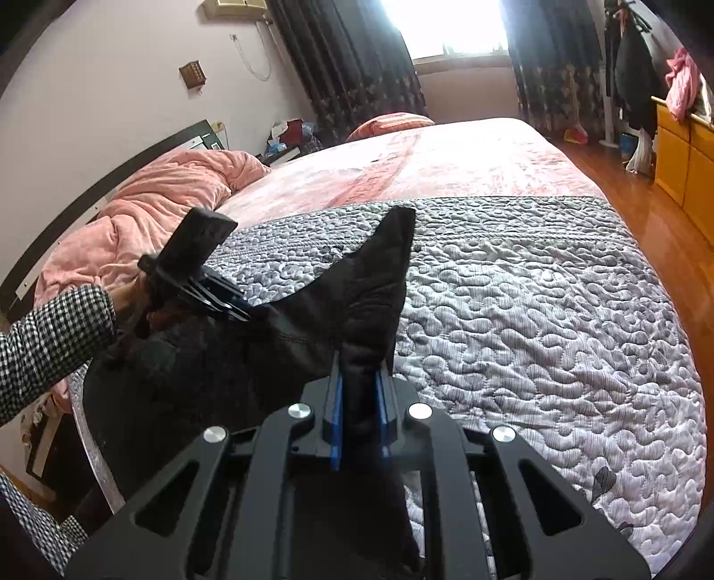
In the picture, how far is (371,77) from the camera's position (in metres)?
2.489

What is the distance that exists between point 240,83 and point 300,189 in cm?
243.9

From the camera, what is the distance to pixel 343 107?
288.2cm

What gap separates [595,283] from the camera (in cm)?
25.7

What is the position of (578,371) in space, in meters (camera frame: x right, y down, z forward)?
(0.213, 0.074, 0.200)

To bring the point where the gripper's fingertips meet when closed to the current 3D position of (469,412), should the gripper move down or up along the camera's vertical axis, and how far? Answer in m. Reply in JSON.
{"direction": "down", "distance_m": 0.069}

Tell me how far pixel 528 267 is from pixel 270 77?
3.565m

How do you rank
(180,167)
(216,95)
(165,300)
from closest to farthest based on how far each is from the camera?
(165,300) → (180,167) → (216,95)

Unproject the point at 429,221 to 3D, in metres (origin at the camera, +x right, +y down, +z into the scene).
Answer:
(0.121, -0.133, 0.468)

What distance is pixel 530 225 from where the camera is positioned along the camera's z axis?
1.231 ft

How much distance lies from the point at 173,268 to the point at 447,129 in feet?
3.995

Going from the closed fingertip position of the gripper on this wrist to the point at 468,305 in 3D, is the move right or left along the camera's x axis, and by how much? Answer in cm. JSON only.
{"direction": "right", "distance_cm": 12.6}

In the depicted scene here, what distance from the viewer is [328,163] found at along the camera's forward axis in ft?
3.603

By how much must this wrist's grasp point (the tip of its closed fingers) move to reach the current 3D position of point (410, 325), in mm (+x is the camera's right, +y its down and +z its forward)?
(56, -2, 185)

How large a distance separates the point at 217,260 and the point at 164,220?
22.54 inches

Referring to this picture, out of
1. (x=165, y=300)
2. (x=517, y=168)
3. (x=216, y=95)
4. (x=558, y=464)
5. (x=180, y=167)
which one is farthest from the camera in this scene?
(x=216, y=95)

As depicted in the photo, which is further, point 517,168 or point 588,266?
point 517,168

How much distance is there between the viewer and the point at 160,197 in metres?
0.973

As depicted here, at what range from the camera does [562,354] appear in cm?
21.9

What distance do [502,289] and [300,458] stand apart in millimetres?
311

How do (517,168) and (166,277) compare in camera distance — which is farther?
(517,168)

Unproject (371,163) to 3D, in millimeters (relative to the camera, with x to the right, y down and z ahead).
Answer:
(34, -453, 867)

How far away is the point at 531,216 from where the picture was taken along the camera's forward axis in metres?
0.391

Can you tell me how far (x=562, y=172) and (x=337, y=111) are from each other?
130.62 inches

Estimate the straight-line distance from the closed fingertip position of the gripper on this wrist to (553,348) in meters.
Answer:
0.220

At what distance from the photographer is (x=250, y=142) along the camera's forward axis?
7.499 ft
